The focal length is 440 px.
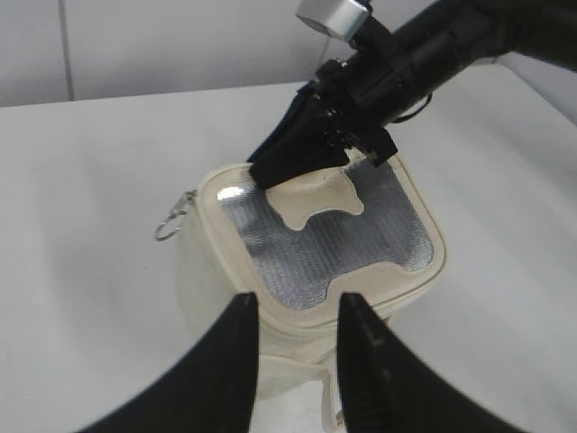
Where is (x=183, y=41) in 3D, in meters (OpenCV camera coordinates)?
(-0.121, -0.185, 0.514)

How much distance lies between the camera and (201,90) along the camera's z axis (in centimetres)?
53.0

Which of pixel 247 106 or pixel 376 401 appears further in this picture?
pixel 247 106

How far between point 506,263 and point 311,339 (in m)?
0.33

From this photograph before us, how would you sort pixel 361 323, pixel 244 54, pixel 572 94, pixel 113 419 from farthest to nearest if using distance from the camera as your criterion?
pixel 572 94 → pixel 244 54 → pixel 361 323 → pixel 113 419

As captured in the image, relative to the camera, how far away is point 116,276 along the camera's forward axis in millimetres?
362

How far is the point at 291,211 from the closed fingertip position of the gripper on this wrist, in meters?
0.17

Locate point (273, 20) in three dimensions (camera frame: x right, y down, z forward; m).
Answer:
(-0.019, -0.227, 0.559)

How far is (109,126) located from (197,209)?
0.797 ft

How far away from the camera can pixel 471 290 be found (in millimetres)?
454

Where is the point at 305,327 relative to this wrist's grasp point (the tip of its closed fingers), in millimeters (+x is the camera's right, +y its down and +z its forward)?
(6, 33, 123)

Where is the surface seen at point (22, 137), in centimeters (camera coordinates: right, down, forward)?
(-24.9, -6.0, 42.0)

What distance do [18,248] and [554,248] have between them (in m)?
0.55

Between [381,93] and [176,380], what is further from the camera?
[381,93]

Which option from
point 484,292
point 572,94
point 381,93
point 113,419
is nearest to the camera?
point 113,419

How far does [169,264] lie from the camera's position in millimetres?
381

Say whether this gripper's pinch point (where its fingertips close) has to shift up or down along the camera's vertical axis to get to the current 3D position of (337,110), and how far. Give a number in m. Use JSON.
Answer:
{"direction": "up", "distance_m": 0.093}

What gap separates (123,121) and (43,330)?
0.23 metres

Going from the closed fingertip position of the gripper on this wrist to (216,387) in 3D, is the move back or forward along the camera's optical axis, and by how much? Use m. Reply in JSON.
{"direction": "back", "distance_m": 0.045}

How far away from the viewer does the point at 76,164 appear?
41.8cm

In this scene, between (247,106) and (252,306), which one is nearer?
(252,306)

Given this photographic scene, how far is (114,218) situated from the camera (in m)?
0.39

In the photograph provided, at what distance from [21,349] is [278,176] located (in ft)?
0.71

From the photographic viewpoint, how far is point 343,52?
679mm

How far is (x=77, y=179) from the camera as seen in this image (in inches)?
16.08

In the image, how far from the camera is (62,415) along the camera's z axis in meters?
0.29

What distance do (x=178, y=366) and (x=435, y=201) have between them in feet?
1.57
